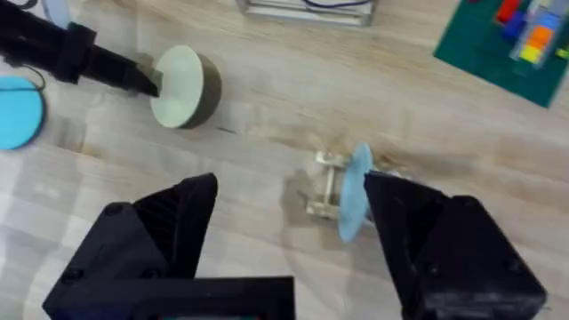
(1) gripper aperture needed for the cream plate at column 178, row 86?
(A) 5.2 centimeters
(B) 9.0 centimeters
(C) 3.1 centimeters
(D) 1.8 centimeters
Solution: B
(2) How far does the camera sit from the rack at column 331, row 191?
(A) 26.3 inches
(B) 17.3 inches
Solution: B
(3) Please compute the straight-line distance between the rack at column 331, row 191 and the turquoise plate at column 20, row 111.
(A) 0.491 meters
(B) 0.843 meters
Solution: A
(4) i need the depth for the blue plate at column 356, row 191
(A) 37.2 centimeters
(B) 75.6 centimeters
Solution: A
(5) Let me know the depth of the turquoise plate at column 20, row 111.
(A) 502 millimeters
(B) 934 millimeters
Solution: A
